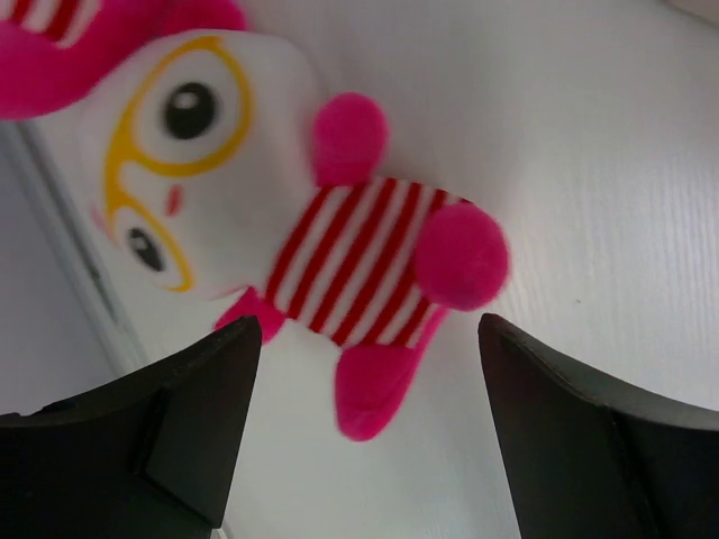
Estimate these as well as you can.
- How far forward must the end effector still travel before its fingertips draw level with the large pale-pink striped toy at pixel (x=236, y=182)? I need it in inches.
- Around 2.0in to go.
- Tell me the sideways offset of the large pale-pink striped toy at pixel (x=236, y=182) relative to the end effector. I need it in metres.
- 0.050m to the left, more or less.
